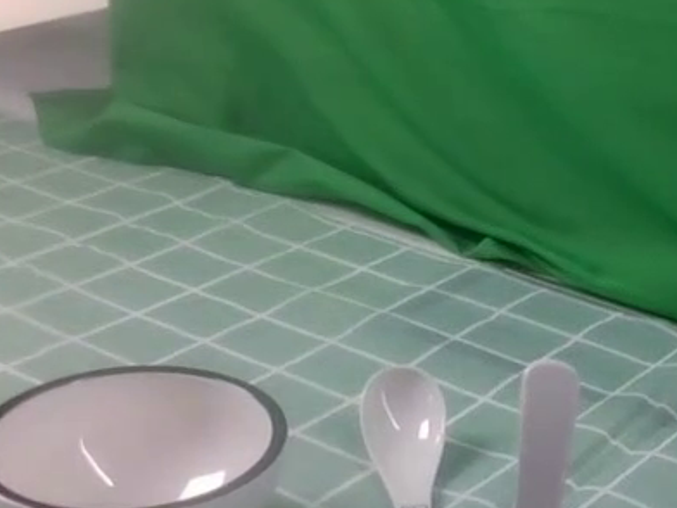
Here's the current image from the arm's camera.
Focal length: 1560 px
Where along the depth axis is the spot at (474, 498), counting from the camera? ~65.3 centimeters
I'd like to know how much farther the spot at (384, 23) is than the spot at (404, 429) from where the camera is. ~22.5 centimeters
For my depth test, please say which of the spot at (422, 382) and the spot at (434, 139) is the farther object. the spot at (434, 139)
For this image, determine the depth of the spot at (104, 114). ~104.2 centimeters
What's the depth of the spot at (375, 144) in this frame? ~93.7 centimeters
